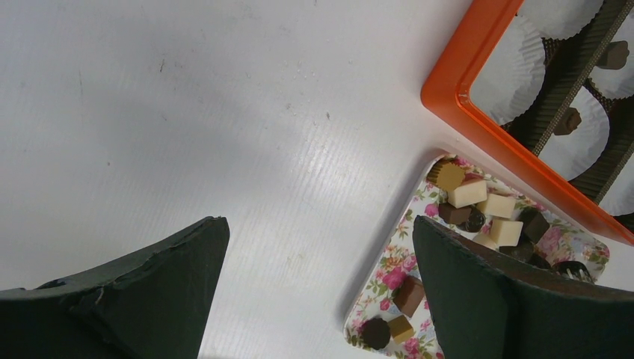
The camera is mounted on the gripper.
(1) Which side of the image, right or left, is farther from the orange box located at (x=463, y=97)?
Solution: left
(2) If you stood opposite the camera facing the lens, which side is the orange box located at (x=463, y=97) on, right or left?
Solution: left
